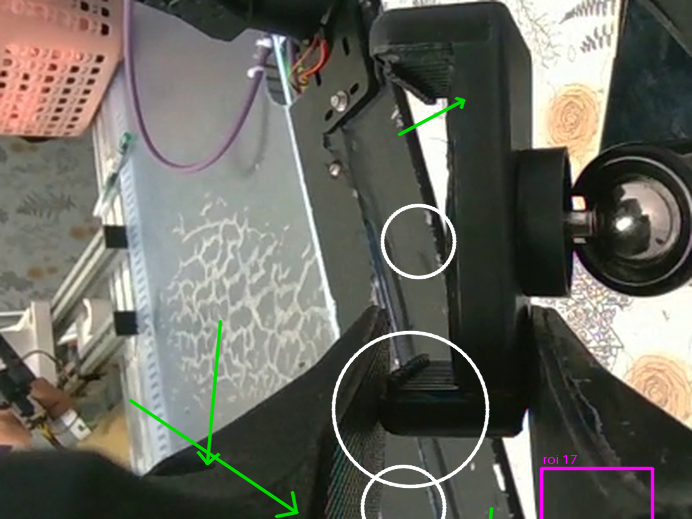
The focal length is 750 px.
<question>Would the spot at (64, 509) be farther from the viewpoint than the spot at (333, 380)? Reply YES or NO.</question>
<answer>NO</answer>
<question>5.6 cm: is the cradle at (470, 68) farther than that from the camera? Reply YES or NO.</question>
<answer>YES</answer>
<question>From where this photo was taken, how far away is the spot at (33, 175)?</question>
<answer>Its depth is about 238.6 cm.</answer>
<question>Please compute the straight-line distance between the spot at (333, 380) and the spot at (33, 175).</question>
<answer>Estimated: 247.3 cm.</answer>
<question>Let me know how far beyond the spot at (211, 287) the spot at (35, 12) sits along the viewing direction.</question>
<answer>14.3 cm.</answer>
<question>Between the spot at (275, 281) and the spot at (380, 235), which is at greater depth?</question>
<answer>The farther one is the spot at (275, 281).</answer>
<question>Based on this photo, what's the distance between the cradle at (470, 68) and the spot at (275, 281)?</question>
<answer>Close to 51.9 cm.</answer>
